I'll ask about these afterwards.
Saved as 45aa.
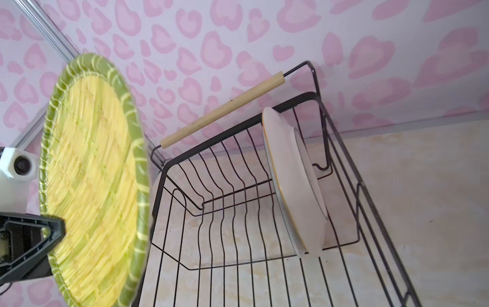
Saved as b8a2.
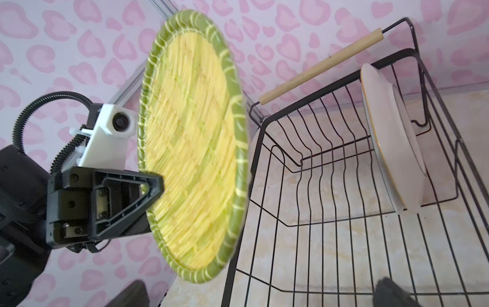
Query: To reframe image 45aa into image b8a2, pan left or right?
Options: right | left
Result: left
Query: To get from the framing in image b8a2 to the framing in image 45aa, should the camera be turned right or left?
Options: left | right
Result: right
